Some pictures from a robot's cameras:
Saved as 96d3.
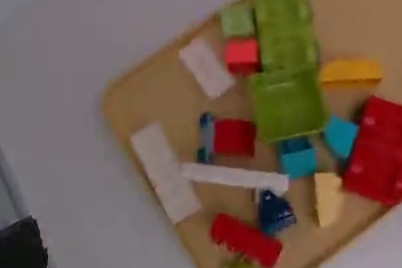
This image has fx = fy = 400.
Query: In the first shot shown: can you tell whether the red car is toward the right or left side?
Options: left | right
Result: right
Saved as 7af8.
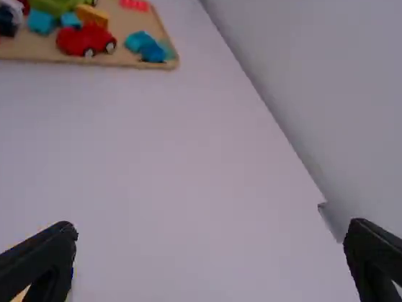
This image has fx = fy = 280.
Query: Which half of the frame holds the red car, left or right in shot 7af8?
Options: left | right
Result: left
